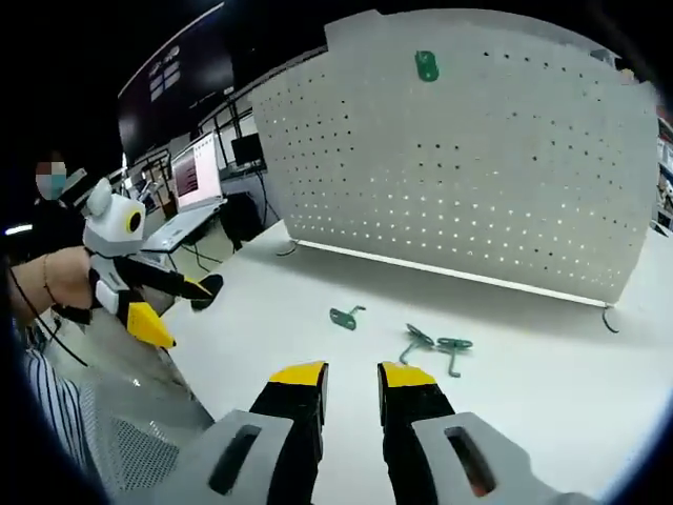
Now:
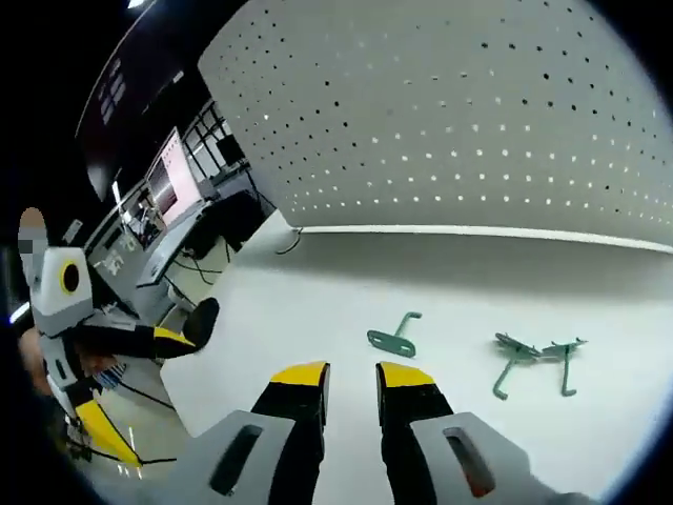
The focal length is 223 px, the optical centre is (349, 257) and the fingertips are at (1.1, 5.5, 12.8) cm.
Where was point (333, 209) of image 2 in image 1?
[325, 232]
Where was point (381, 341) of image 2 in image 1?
[337, 316]
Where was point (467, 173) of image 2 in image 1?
[430, 228]
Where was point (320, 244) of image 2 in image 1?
[309, 255]
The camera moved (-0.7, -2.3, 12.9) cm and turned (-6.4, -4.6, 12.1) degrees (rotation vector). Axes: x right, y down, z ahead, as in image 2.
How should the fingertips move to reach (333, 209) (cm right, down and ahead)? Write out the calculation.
Same point in image 1: (325, 232)
Lens distortion: small
Corrected for the turn = (325, 232) rotated by (6.4, 4.6, -12.1) degrees = (335, 211)
Shift in x = 335 - 333 = 2 px, too small to triangulate
Estimated depth ≈ 31.5 cm
Right of the camera = (x - centre x) × depth / focal length = (333 - 349) × 31.5 / 223 = -2.3 cm
Down from the camera = (y - centre y) × depth / focal length = (209 - 257) × 31.5 / 223 = -6.8 cm
Offset = (right, down, depth) - fingertips = (-2.3, -6.8, 31.5) - (1.1, 5.5, 12.8) = (-3.4, -12.3, 18.7) cm
Between the fingers? no
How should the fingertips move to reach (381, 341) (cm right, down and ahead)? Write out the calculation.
Same point in image 1: (337, 316)
Lens distortion: small
Corrected for the turn = (337, 316) rotated by (6.4, 4.6, -12.1) degrees = (365, 290)
Shift in y = 290 - 341 = -51 px
Pixels from centre = 290 - 257 = 33 px
Depth = (focal length × move down - pixels from centre × move ahead) / shift = (223 × (-2.3) - 33 × 12.9) / (-51) = (-512.9 - 425.7) / (-51) = -938.6 / (-51) = 18.4 cm
Right of the camera ≈ 2.7 cm
Down from the camera ≈ 7.3 cm
Offset = (right, down, depth) - fingertips = (2.7, 7.3, 18.4) - (1.1, 5.5, 12.8) = (1.6, 1.8, 5.6) cm
Between the fingers? no
